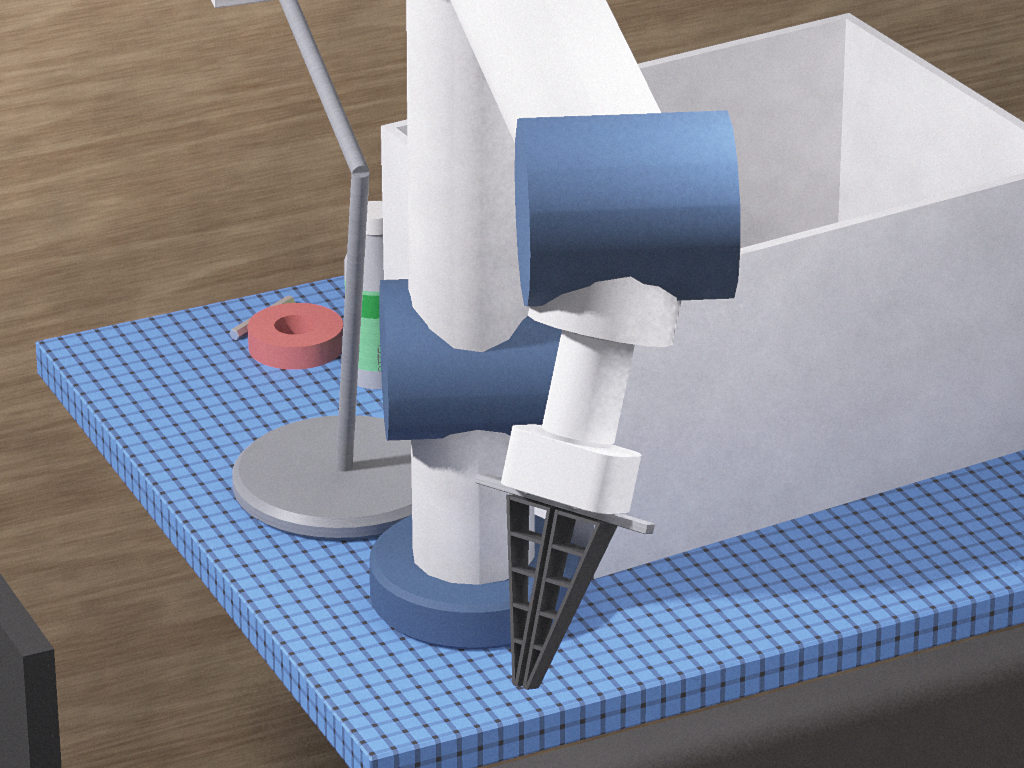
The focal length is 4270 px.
sensor-to-pixel (850, 107) distance:
3.23 m.
sensor-to-pixel (796, 127) distance:
3.23 m.
sensor-to-pixel (945, 77) distance:
3.11 m.
sensor-to-pixel (398, 760) distance:
2.74 m.
